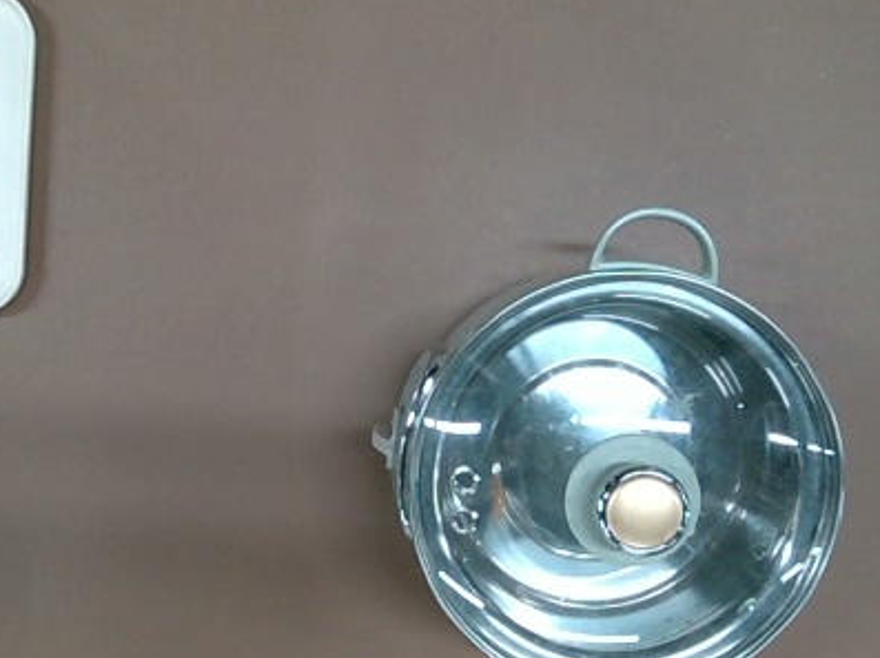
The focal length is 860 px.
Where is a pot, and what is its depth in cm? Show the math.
Position in the image: (612, 453)
Edges: (438, 596), (806, 361)
Size in pixels = √((806 − 438)² + (596 − 361)²) = 437 px
Physical size ≈ 24.0 cm
Depth = focal length × physical size ÷ size in pixels = 860 × 24.0 ÷ 437 = 47.2 cm
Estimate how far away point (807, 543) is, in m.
0.48
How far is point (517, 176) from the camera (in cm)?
58.6
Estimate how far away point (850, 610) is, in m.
0.61
